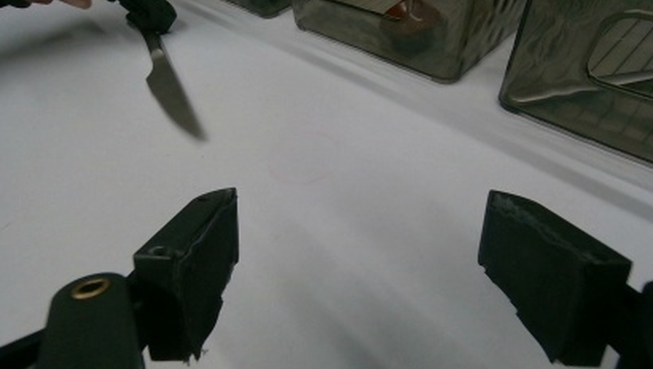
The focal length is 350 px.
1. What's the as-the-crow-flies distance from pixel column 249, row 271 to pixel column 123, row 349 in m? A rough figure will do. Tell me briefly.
Around 0.10m, point to point.
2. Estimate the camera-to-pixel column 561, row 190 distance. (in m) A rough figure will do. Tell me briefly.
0.15m, roughly.
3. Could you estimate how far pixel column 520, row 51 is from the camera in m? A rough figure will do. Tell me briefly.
I'd estimate 0.17m.
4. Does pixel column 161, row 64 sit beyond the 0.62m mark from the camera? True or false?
false
